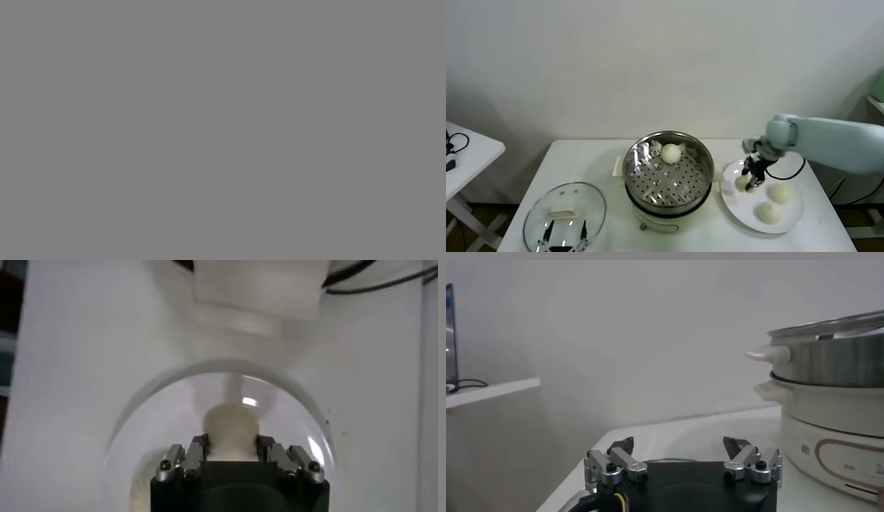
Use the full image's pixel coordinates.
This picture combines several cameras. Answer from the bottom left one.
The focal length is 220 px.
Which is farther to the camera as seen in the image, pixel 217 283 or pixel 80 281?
pixel 80 281

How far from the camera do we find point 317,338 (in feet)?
1.133

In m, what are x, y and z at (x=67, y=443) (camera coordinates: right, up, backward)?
(-0.212, -0.077, -0.306)

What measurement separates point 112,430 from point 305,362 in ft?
0.980

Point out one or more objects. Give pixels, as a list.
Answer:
- bun [231,430]

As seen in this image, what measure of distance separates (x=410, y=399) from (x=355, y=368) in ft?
0.342

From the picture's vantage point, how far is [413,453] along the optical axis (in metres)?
0.350

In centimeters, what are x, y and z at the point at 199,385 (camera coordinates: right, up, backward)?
(-2.9, 0.2, -30.5)

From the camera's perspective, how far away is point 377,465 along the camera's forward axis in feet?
1.129

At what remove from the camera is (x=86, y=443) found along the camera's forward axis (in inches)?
12.12

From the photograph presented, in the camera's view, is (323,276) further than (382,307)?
No

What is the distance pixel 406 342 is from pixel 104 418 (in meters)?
0.479

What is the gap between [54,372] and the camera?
0.309 m

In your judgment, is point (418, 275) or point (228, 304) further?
point (418, 275)

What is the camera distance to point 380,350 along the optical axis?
353 mm

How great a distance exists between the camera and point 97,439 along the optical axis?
31.0 cm

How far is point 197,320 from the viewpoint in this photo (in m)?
0.330

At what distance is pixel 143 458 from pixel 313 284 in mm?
283
